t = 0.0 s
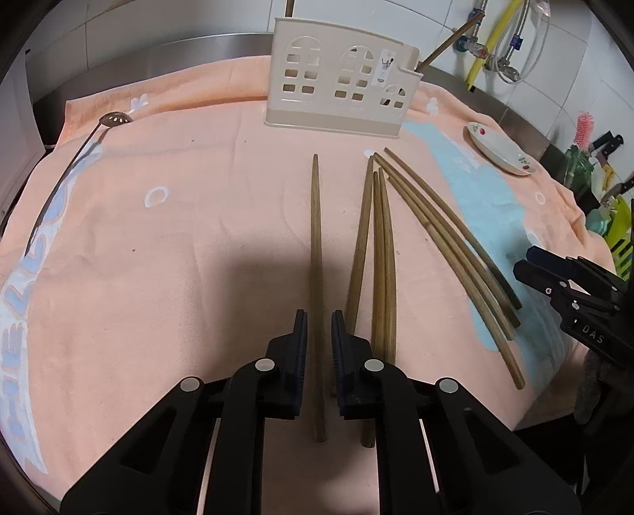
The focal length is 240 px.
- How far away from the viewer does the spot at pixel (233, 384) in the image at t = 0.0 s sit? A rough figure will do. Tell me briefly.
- 7cm from the camera.
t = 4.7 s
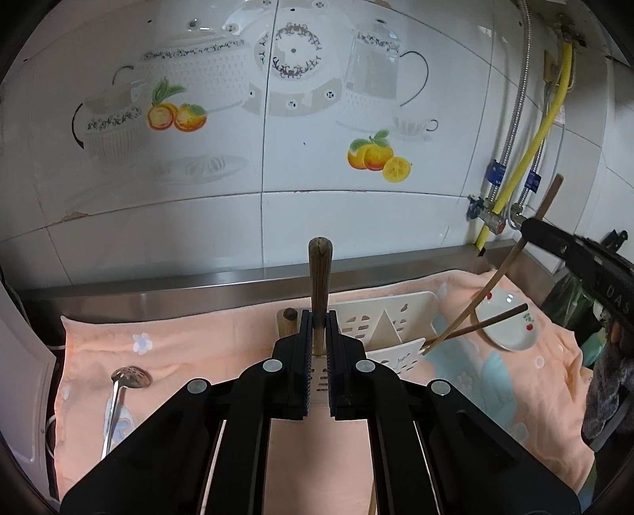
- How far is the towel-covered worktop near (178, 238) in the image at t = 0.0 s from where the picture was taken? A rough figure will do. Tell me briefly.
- Roughly 15cm.
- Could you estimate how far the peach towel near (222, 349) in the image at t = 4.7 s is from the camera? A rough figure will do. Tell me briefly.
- Looks like 31cm.
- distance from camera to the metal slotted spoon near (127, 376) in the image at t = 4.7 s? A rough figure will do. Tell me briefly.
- 23cm from the camera.
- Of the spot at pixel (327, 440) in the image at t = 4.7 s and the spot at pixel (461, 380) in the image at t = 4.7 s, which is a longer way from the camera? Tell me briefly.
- The spot at pixel (461, 380) in the image at t = 4.7 s is the farther one.
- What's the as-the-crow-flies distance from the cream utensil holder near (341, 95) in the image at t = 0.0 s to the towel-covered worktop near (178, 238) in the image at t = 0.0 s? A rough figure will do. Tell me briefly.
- Roughly 24cm.
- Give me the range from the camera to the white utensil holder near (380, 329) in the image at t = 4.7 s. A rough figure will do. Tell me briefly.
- I'd estimate 29cm.
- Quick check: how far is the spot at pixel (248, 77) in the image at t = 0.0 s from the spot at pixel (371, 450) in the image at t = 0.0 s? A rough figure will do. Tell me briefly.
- Estimated: 43cm.
